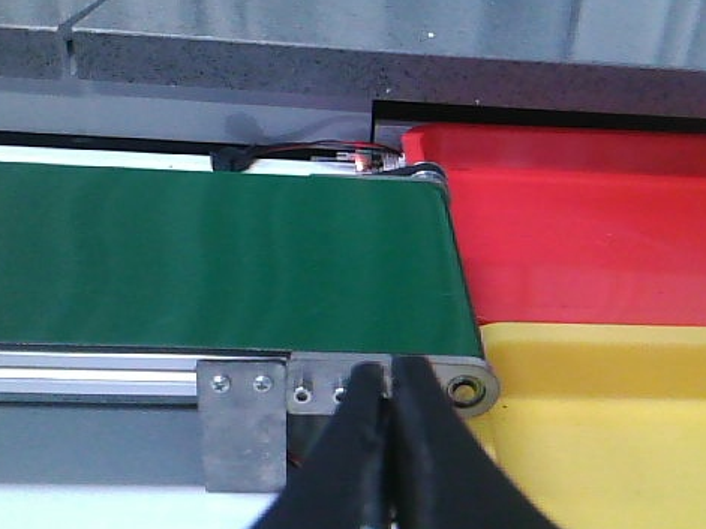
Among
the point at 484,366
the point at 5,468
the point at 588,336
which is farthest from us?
the point at 588,336

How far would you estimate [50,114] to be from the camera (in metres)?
0.590

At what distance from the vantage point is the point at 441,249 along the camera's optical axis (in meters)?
0.354

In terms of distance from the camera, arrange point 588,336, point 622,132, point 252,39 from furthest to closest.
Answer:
point 622,132 → point 252,39 → point 588,336

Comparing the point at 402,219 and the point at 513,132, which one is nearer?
the point at 402,219

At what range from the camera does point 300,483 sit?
0.269ft

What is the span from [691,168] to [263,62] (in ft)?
1.151

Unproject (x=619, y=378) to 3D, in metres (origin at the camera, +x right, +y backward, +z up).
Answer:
(0.132, -0.363, -0.056)

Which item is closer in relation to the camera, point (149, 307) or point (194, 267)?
point (149, 307)

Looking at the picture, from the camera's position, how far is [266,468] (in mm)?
315

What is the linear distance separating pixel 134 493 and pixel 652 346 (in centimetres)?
24.7

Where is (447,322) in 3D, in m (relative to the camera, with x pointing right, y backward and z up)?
(0.039, -0.305, -0.024)

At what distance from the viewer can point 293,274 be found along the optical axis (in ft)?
1.086

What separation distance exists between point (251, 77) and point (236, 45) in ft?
0.084

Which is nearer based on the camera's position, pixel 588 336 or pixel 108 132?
pixel 588 336

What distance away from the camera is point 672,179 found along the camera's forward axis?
1.914ft

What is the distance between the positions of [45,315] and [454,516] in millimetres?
262

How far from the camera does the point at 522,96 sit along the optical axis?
0.545 metres

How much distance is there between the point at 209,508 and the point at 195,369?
6.6 centimetres

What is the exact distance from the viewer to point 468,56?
533 mm

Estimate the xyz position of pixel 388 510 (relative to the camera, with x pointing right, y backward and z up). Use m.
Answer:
(0.004, -0.090, -0.029)

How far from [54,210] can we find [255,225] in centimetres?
9.8

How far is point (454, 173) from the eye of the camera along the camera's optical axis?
0.579m
